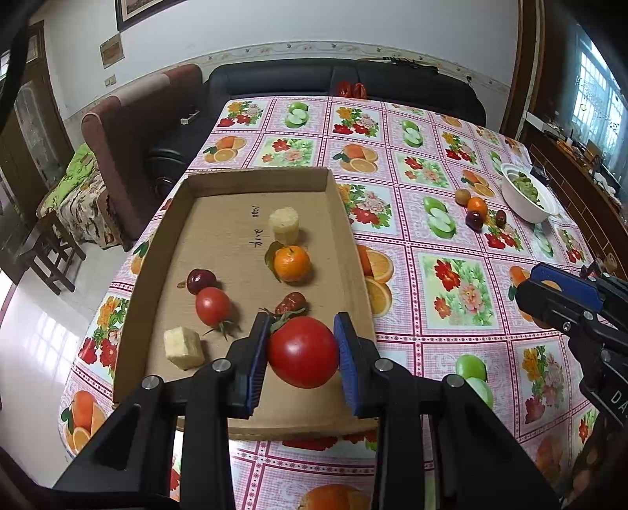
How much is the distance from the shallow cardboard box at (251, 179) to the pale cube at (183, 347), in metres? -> About 0.233 metres apart.
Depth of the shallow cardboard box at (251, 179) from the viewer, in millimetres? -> The depth is 313 millimetres.
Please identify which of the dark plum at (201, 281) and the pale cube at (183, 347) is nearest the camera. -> I'd say the pale cube.
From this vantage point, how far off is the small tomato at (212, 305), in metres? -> 0.187 metres or so.
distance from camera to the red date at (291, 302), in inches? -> That's 8.0 inches.
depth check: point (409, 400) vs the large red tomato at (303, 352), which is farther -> The large red tomato at (303, 352) lies farther out.
